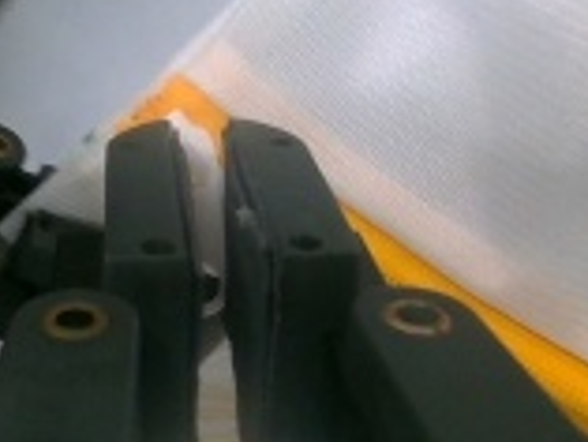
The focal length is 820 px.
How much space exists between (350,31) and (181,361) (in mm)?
111

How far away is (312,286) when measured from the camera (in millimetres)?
80

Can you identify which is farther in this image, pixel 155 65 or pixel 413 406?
pixel 155 65

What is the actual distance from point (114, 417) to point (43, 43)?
0.572ft

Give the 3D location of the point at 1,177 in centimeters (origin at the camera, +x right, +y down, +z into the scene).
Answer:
(-5.3, -0.8, 14.2)

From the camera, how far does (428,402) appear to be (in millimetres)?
65

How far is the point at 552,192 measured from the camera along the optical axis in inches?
5.95

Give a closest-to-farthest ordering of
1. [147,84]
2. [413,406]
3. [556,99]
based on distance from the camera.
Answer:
[413,406] < [556,99] < [147,84]

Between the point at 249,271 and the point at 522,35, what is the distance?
10.0 cm

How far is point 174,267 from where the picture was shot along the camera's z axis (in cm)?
8.1

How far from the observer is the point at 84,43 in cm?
20.9

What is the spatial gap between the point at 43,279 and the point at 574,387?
0.079m

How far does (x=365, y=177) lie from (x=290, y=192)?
76 mm

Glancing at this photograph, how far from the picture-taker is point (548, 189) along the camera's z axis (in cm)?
15.2

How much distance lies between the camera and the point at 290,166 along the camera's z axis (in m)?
0.098

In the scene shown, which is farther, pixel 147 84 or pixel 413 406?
pixel 147 84

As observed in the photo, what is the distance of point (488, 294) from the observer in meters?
0.150

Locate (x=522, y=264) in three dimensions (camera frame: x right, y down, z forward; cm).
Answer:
(3.8, 0.7, 15.0)

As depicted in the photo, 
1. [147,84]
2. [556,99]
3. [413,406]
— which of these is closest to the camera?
[413,406]

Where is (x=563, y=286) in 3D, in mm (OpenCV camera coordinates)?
(42, 10, 144)

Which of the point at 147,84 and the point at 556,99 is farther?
the point at 147,84

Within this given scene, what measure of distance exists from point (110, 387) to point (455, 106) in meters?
0.117

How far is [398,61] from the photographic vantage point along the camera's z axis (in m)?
0.172
